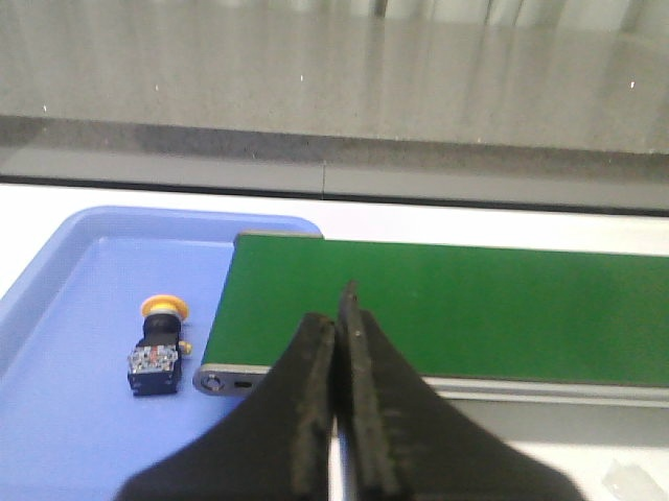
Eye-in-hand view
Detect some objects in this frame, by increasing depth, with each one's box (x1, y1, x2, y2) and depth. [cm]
black and orange object: [117, 283, 583, 501]; 6.4 cm
blue tray: [0, 208, 319, 501]; 36.4 cm
black and orange object: [128, 294, 190, 396]; 37.7 cm
green board: [203, 235, 669, 388]; 39.2 cm

